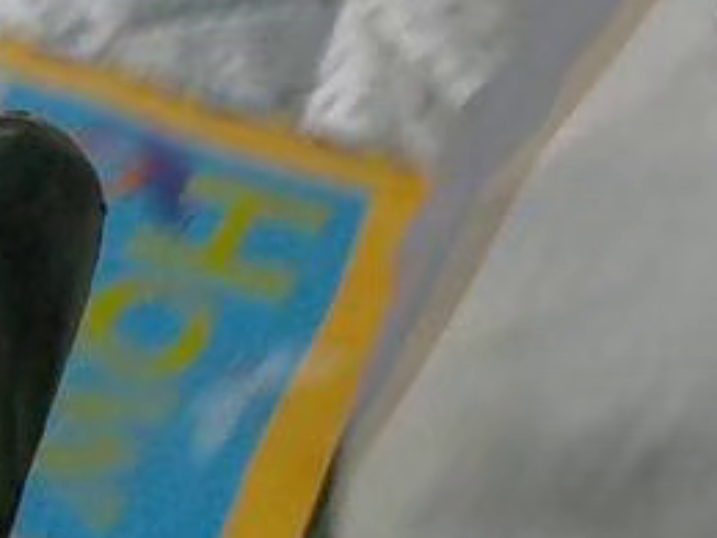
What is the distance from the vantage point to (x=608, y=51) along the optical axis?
0.684 ft

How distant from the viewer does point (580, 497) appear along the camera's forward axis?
0.575ft

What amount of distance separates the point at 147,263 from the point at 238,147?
0.052 meters

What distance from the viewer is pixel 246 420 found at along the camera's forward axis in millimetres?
272

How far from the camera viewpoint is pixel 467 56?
391 mm

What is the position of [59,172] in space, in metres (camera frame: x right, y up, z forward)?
(-0.025, 0.008, 0.093)

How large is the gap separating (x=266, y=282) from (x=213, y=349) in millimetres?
26

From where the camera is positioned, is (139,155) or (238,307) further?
(139,155)

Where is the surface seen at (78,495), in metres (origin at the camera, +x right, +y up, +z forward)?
(-0.062, -0.049, 0.256)

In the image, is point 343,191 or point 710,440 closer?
point 710,440

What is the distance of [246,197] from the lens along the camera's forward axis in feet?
1.059

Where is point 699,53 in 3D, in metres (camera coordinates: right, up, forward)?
(0.059, 0.037, 0.192)

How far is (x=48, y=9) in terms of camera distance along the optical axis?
1.238 feet

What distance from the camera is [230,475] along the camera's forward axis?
0.263m

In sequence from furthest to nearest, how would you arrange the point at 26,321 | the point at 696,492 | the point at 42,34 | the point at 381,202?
the point at 42,34 > the point at 381,202 > the point at 696,492 > the point at 26,321

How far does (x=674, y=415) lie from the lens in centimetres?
17.1

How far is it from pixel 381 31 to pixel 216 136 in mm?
89

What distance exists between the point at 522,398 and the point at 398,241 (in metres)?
0.139

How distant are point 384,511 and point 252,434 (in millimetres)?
83

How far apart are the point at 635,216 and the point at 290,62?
0.216m

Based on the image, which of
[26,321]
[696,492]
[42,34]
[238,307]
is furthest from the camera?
[42,34]

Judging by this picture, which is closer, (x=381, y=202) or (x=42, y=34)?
(x=381, y=202)

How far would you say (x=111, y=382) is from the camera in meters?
0.276
